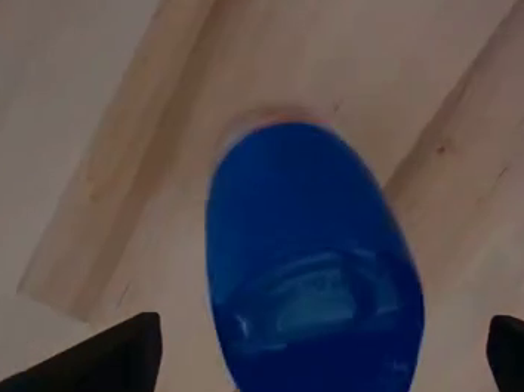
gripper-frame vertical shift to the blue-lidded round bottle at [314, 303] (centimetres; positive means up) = 1.9
